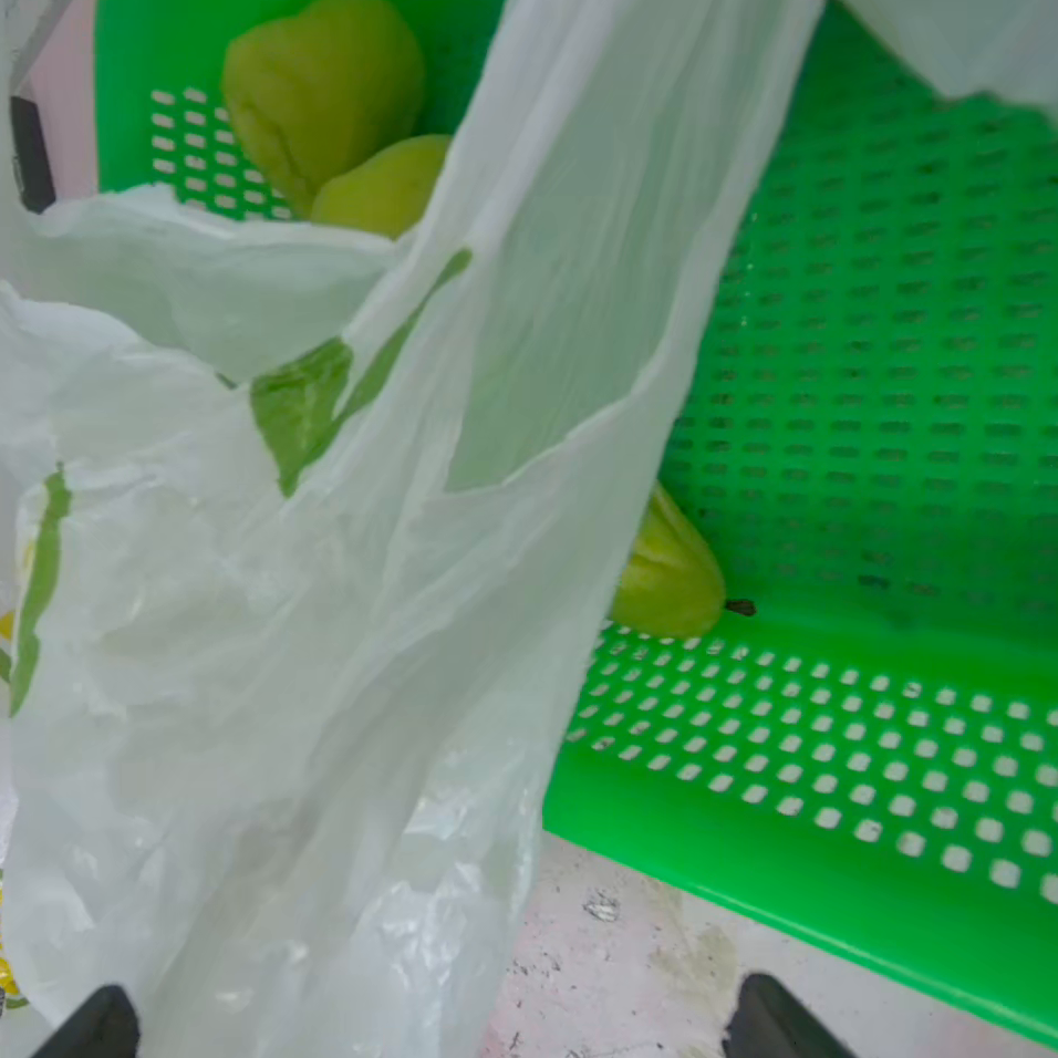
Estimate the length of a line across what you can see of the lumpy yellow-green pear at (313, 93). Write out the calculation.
Physical size ~ 6.7 cm
Endpoints: (244, 149), (404, 20)
Size in pixels = sqrt((404 - 244)**2 + (149 - 20)**2) = 206 px
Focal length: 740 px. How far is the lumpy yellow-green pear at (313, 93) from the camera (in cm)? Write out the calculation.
Distance = focal length * physical size / size in pixels = 740 * 6.7 / 206 = 24.1 cm
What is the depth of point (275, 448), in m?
0.123
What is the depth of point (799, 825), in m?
0.149
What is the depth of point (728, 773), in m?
0.167
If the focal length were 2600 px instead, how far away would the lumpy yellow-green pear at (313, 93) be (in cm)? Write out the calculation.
Distance = focal length * physical size / size in pixels = 2600 * 6.7 / 206 = 84.6 cm
